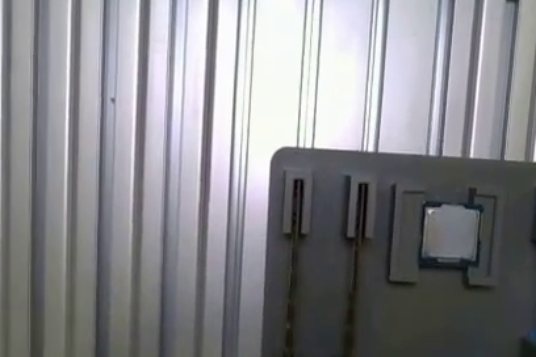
Tell me the width of the square silver processor chip seen at 451,225 in the real world. Reply in plain English. -> About 3.2 cm, judging by the image.
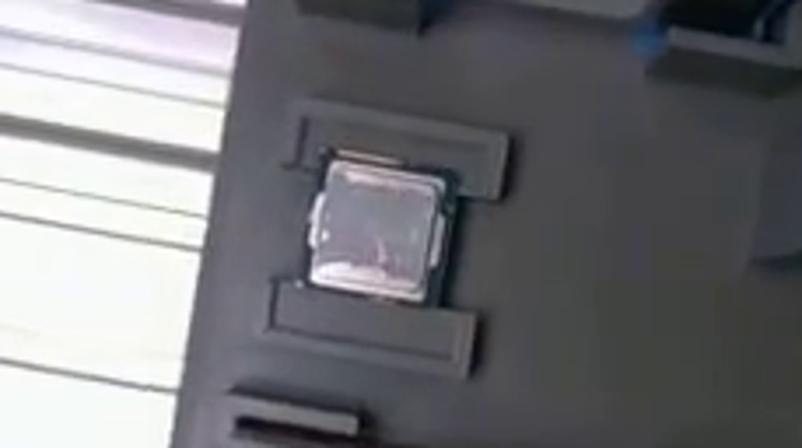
Tell me the width of the small square chip seen at 376,215 in the real world. Reply in plain English. -> About 3.5 cm, judging by the image.
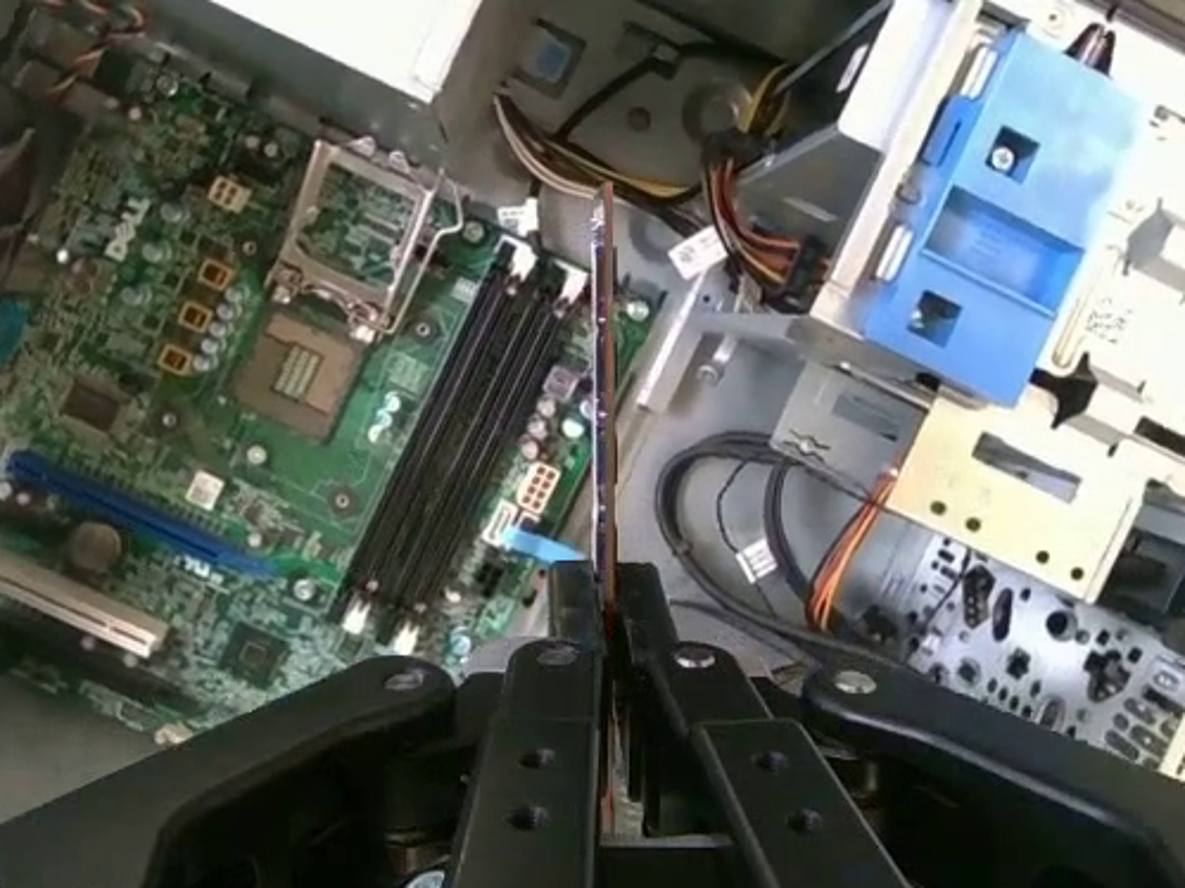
Tell me the width of the blue drive bracket seen at 1015,179 in the real world. Reply in plain English. -> About 4.4 cm, judging by the image.
